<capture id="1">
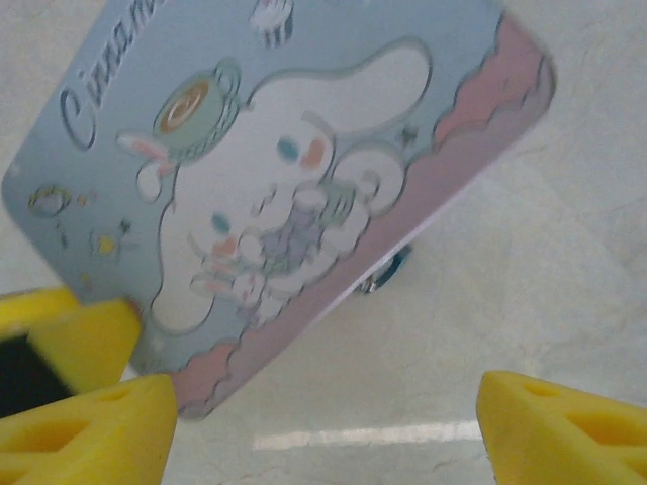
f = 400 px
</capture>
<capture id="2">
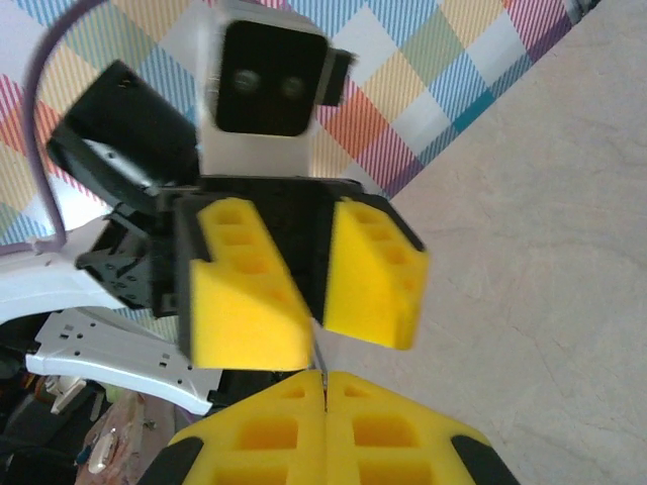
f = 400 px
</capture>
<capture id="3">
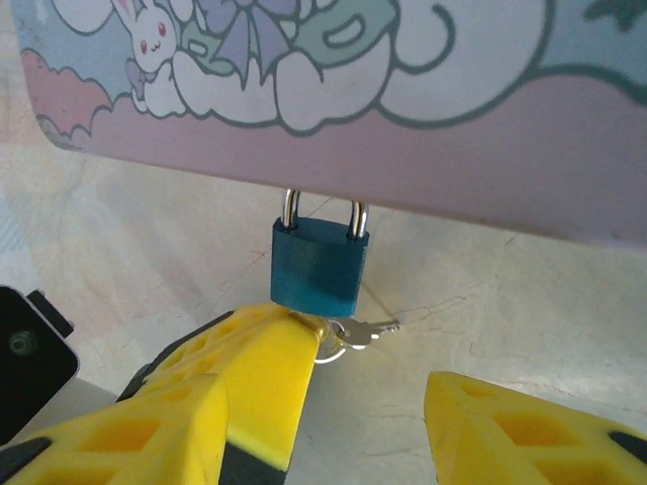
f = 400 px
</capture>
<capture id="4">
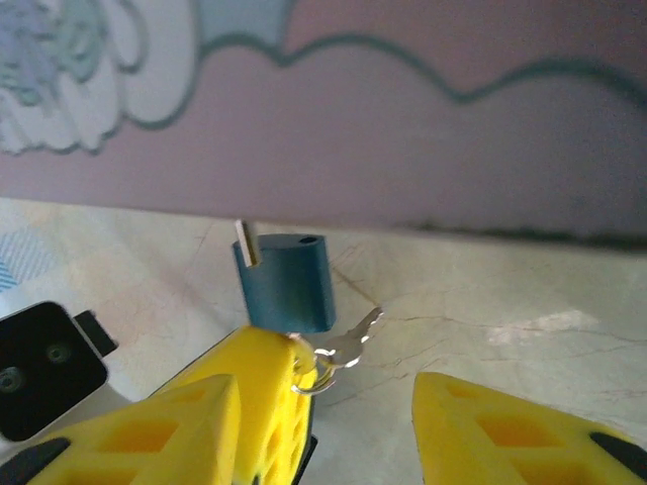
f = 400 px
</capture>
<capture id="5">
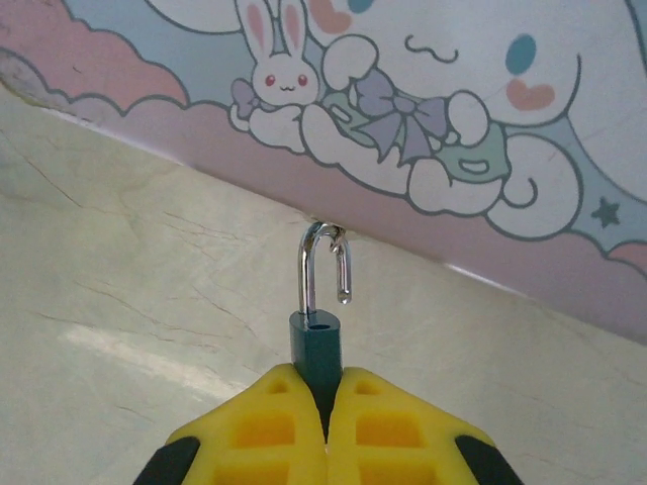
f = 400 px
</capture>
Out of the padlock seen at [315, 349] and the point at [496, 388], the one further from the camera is the point at [496, 388].
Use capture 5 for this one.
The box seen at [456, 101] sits 81 millimetres from the camera.
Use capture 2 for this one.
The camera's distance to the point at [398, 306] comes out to 128 millimetres.
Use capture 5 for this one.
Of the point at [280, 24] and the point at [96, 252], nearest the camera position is the point at [280, 24].
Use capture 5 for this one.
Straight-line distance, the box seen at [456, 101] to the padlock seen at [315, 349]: 59 millimetres.
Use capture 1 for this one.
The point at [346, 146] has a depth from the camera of 113 millimetres.
